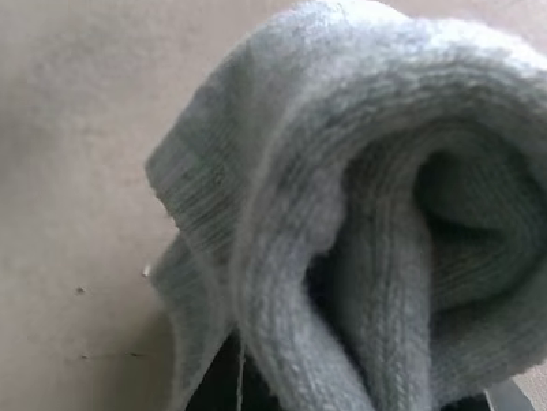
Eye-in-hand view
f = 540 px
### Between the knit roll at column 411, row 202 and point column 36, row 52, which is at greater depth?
point column 36, row 52

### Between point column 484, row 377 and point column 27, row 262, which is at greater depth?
point column 27, row 262

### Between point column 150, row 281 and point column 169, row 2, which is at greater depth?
point column 169, row 2

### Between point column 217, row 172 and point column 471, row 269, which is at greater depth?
point column 217, row 172

